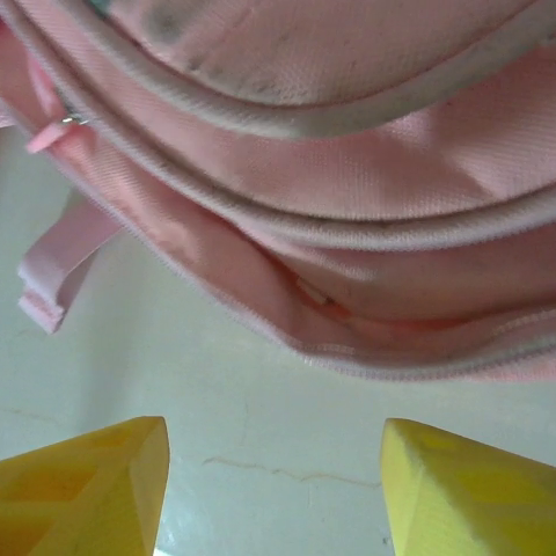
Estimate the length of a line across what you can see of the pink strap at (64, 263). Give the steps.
Physical size ~ 2.9 cm
Edge pixels: (34, 244), (85, 276)
Size in pixels = sqrt((85 - 34)**2 + (276 - 244)**2) = 60 px
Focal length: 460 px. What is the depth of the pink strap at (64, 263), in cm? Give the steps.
Depth = focal length * physical size / size in pixels = 460 * 2.9 / 60 = 22.2 cm
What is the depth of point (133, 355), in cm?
22.1
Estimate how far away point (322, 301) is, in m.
0.13
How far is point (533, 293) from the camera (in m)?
0.10
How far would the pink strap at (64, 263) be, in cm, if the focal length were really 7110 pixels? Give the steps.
Depth = focal length * physical size / size in pixels = 7110 * 2.9 / 60 = 343.6 cm
